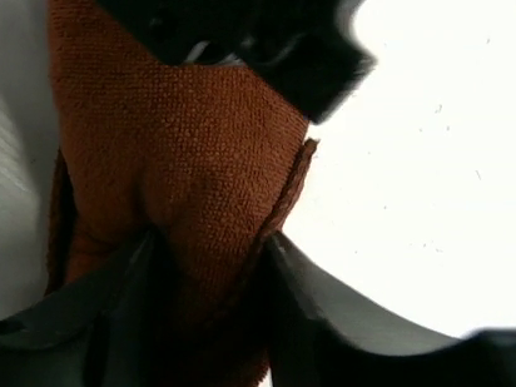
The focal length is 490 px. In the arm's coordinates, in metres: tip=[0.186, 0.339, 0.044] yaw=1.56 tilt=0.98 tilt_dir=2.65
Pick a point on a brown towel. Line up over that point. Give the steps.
Brown towel: pixel (193, 152)
Spot straight below the gripper: (208, 237)
Gap right in the image ≈ -0.015 m
Gap up in the image ≈ 0.026 m
Image right, in the arm's axes = (cos(yaw), sin(yaw)) = (cos(1.56), sin(1.56)) = (0.011, 1.000)
Image up, in the arm's axes = (-sin(yaw), cos(yaw)) = (-1.000, 0.011)
Move = gap right × image right + gap up × image up = -0.015 × (0.011, 1.000) + 0.026 × (-1.000, 0.011) = (-0.026, -0.015) m
Goal = tip + move = (0.186, 0.339) + (-0.026, -0.015) = (0.160, 0.324) m
Distance to move = √((-0.026)² + (-0.015)²) = 0.030 m
Lined up to begin with (within 0.02 m)? 0.030 ≥ 0.02, so no
